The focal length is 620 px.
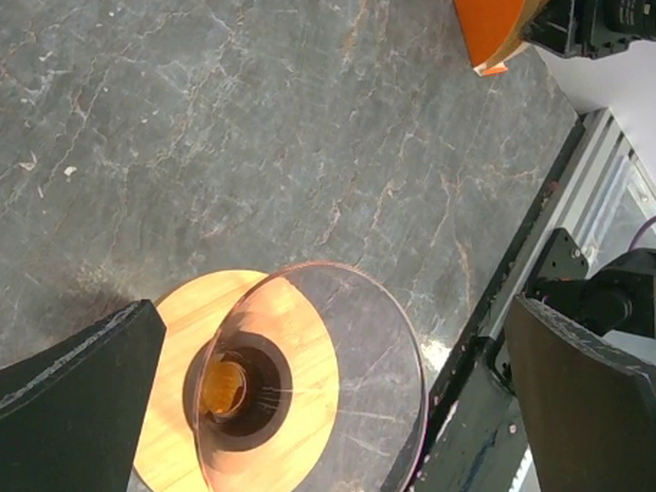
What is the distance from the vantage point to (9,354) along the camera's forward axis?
1.241 feet

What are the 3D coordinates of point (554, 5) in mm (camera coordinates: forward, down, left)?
(559, -221, -208)

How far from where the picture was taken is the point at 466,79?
2.129 feet

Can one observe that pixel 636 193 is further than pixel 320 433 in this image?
Yes

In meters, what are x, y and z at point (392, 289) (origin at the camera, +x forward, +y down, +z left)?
(0.561, 0.039, -0.058)

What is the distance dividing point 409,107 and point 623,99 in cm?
36.1

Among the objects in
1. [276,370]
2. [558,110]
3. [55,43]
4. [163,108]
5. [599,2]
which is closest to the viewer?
[276,370]

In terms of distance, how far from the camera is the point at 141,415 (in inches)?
5.29

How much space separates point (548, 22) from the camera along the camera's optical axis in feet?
1.859

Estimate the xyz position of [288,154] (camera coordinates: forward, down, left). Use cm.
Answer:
(50.9, -7.5, 3.2)

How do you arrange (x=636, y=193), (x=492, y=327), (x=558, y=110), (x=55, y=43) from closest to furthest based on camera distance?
(x=55, y=43) < (x=492, y=327) < (x=558, y=110) < (x=636, y=193)

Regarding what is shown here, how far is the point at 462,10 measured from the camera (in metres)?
0.642

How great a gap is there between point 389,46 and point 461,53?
0.334 feet

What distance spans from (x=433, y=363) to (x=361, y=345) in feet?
0.929

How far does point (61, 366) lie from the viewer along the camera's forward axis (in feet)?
0.330

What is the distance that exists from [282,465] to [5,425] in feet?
0.834

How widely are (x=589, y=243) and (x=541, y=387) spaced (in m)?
0.680

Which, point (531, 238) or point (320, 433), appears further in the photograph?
point (531, 238)

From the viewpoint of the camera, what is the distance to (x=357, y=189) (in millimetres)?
549

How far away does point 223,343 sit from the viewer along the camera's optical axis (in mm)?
309

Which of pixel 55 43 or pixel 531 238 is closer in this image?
pixel 55 43

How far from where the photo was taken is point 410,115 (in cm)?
59.4

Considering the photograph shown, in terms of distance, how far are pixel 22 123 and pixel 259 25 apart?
20.5 centimetres
